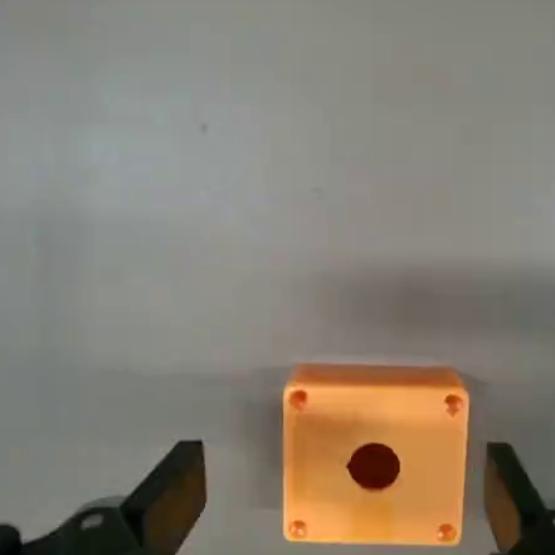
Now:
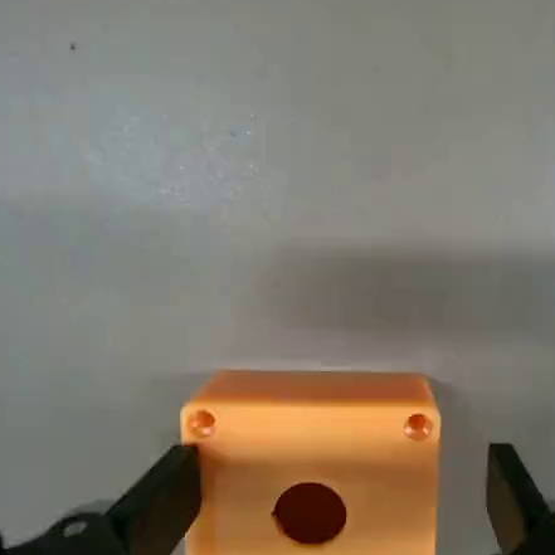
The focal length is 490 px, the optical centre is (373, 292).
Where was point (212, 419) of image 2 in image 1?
[305, 397]
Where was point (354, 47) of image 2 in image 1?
[405, 126]
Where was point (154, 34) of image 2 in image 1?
[260, 118]
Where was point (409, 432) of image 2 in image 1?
[446, 407]
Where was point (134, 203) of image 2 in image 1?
[242, 239]
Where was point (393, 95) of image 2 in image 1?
[433, 160]
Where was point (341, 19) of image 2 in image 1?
[396, 106]
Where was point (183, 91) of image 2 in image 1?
[280, 158]
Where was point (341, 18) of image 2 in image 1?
[396, 105]
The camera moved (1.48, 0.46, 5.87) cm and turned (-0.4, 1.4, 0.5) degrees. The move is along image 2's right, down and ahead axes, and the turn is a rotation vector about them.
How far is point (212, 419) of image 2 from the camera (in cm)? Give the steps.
Match in image 1: (305, 397)
Lens distortion: small
Without the rotation = (305, 397) rotated by (0.4, -1.4, -0.5) degrees = (294, 394)
Shift in x = 294 − 212 = 82 px
Pixels from centre = 294 − 373 = -79 px
Depth = (focal length × move right − pixels from centre × move ahead) / shift = (490 × 1.48 − (-79) × 5.87) / 82 = (725.2 − (-463.73)) / 82 = 1188.93 / 82 = 14.5 cm
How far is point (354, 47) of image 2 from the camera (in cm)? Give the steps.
Match in image 1: (405, 126)
Lens distortion: small
Without the rotation = (405, 126) rotated by (0.4, -1.4, -0.5) degrees = (392, 122)
Shift in y = 122 − 47 = 75 px
Pixels from centre = 122 − 292 = -170 px
Depth = (focal length × move down − pixels from centre × move ahead) / shift = (490 × 0.46 − (-170) × 5.87) / 75 = (225.4 − (-997.9)) / 75 = 1223.3 / 75 = 16.3 cm
